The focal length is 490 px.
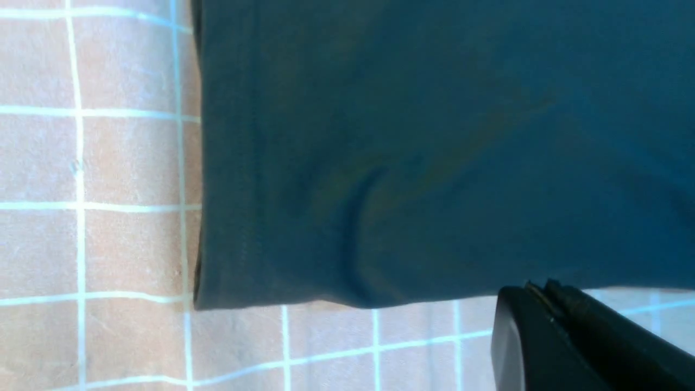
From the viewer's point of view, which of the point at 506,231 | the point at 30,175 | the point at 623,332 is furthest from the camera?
the point at 506,231

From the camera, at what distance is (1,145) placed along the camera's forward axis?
206 millimetres

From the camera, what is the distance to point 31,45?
0.681 feet

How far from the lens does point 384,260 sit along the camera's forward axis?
9.63 inches

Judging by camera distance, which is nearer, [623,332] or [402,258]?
[623,332]

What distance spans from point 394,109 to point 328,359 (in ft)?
0.431

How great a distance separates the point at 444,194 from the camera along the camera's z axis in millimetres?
251

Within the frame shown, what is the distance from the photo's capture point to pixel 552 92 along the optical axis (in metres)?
0.268

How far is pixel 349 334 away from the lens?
25.3cm

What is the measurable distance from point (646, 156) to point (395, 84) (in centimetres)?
15.4

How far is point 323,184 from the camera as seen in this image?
0.780 feet

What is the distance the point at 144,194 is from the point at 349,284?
0.105 metres

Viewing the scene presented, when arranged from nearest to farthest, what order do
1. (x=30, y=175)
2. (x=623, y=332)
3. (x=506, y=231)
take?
(x=623, y=332) → (x=30, y=175) → (x=506, y=231)

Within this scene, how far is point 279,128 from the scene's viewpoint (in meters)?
0.234

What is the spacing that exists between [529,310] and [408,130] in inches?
6.26

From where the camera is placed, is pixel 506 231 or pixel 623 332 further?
pixel 506 231

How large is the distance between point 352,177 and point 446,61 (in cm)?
7.9

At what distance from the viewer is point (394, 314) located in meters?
0.261

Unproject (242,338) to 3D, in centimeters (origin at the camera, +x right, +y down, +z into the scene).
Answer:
(-5.2, 6.6, 23.7)

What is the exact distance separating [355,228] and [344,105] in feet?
0.199

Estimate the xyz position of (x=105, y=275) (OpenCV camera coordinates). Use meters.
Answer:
(-0.108, 0.033, 0.219)

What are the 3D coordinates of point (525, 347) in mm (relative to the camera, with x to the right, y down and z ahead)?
(33, 27, 92)

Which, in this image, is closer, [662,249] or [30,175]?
[30,175]
